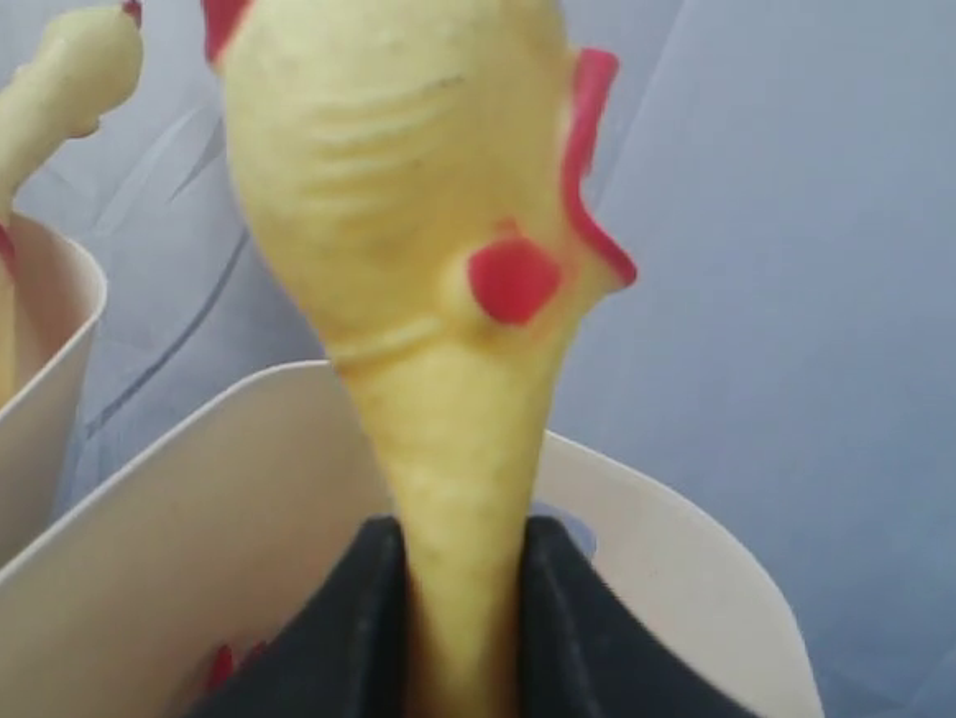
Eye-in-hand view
> You're looking through the wrist camera. How would you move to aim straight at the chicken at 409,138? Give it in mm. Leave out the unit. Positive means left and down.
(+5, -64)
> From where this photo was taken, how far away is the chicken at 409,138? Give it in mm. Leave out the unit.
85
